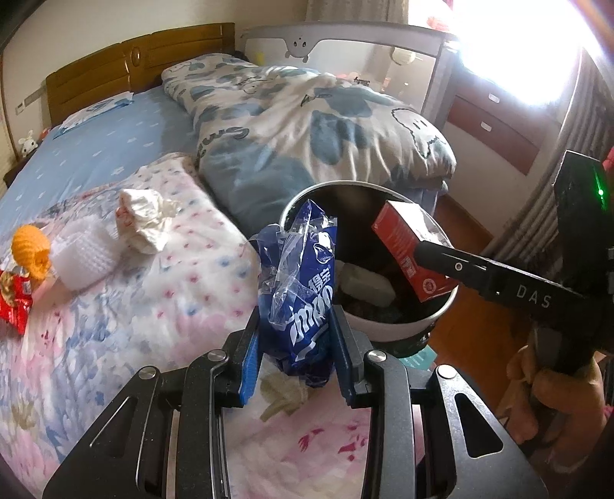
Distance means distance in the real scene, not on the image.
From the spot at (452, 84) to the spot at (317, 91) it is 46.1 cm.
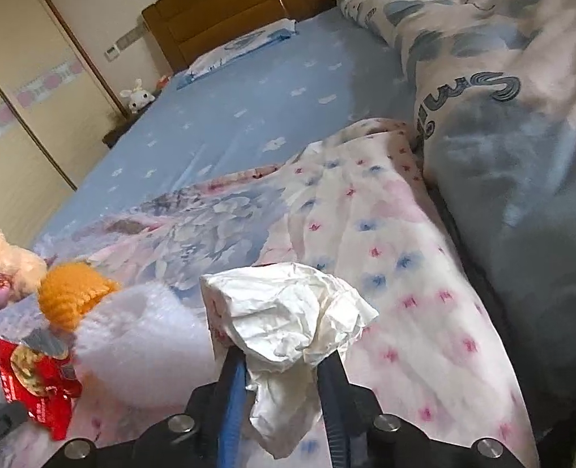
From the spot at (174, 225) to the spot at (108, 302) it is 16.6 cm.
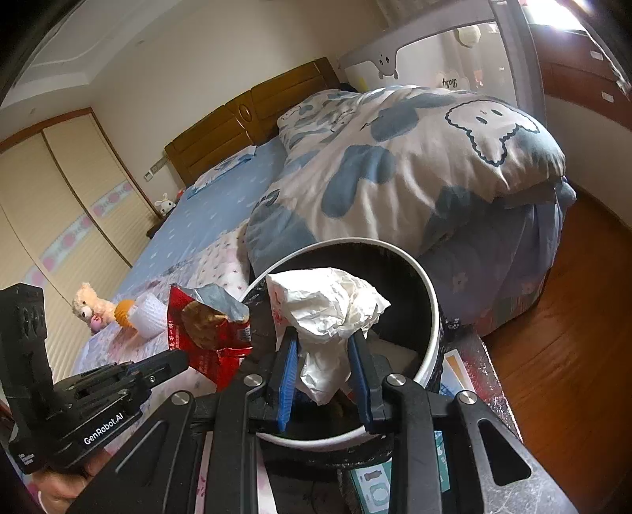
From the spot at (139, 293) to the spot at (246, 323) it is 83.2 cm.
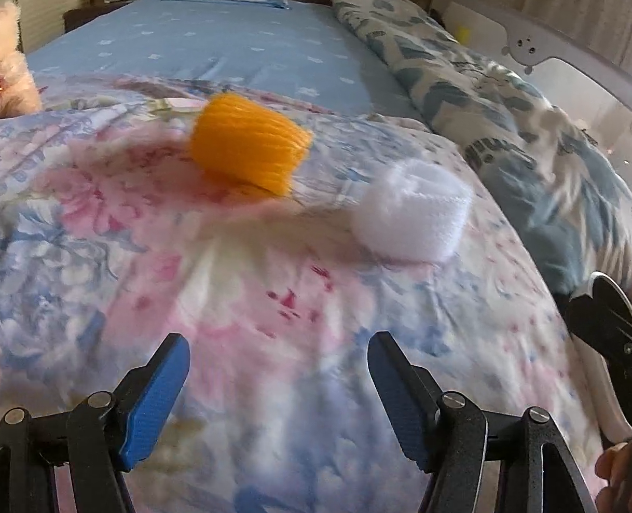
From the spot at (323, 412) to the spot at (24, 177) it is 29.0 cm.
